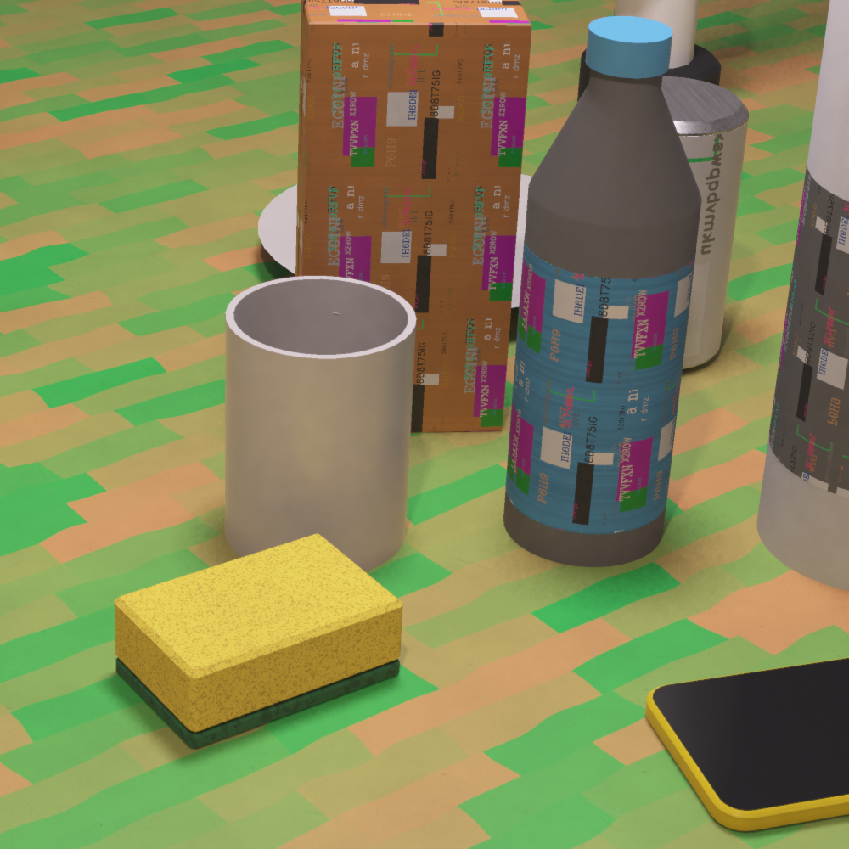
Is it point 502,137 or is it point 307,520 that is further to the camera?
point 502,137

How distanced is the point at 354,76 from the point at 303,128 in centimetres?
3.6

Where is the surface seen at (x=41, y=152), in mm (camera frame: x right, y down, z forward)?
(-211, -149, 1192)

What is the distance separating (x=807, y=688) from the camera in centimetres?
76.2

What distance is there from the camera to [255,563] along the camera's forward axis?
773mm

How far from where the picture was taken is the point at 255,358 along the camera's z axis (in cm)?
78.9

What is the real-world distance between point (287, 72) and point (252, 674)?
668 mm

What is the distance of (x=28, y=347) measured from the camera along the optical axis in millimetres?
983

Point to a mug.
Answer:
[318,416]

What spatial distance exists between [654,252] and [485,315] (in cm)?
13.9

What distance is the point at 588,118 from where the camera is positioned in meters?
0.78

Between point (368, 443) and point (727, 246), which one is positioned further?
point (727, 246)

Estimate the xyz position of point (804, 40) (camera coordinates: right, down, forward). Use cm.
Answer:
(25.0, -25.3, 142.8)

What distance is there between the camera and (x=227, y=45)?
1.36 m

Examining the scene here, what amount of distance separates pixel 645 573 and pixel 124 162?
0.47 metres

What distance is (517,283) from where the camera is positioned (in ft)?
3.48

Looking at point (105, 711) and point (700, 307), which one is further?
point (700, 307)

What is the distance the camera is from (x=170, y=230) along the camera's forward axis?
110.6 centimetres

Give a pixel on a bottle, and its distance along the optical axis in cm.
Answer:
(603, 312), 78.9 cm
